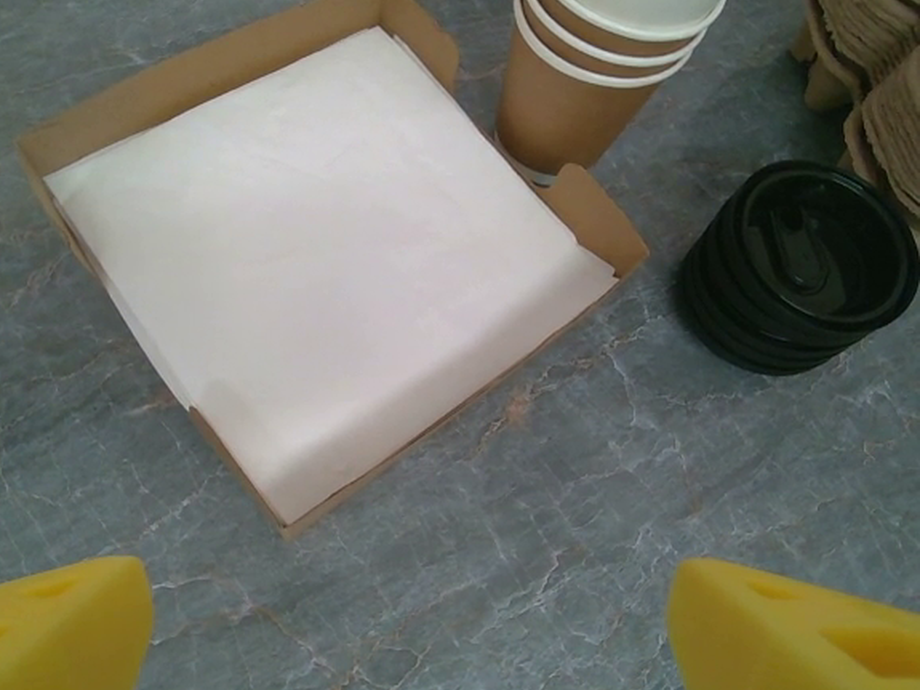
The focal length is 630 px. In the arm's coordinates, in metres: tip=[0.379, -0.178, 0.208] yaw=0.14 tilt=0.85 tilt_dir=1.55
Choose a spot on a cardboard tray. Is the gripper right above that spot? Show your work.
Cardboard tray: pixel (271, 44)
Spot straight below the gripper: (333, 602)
Offset right in the picture ≈ -0.043 m
Offset up in the picture ≈ 0.268 m
Picture right, in the arm's axes = (cos(yaw), sin(yaw)) = (cos(0.14), sin(0.14)) = (0.990, 0.140)
Picture up, in the arm's axes = (-sin(yaw), cos(yaw)) = (-0.140, 0.990)
Move = offset right * picture right + offset up * picture up = -0.043 * (0.990, 0.140) + 0.268 * (-0.140, 0.990) = (-0.080, 0.259) m
Goal = tip + move = (0.379, -0.178) + (-0.080, 0.259) = (0.299, 0.081) m
Length of the move = sqrt((-0.080)^2 + 0.259^2) = 0.271 m
Lined up (within 0.02 m)? 0.271 >= 0.02, so no
